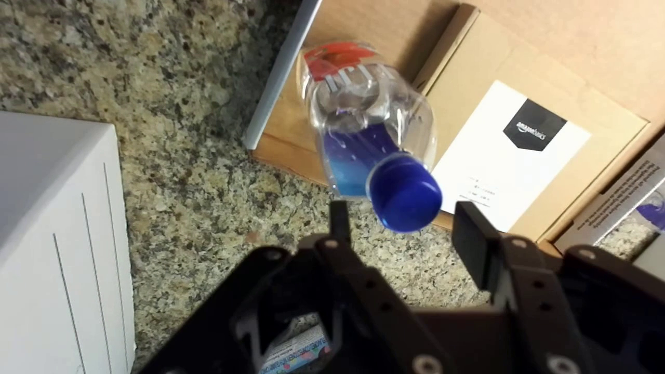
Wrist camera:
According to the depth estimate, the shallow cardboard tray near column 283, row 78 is 27 cm from the camera.
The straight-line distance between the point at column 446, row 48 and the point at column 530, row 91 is 9 cm.
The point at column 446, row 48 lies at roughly 29 cm from the camera.
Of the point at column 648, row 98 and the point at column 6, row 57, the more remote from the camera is the point at column 648, row 98.
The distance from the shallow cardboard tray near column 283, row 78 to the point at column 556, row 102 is 23 cm.
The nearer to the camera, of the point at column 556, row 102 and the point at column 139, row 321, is the point at column 556, row 102.
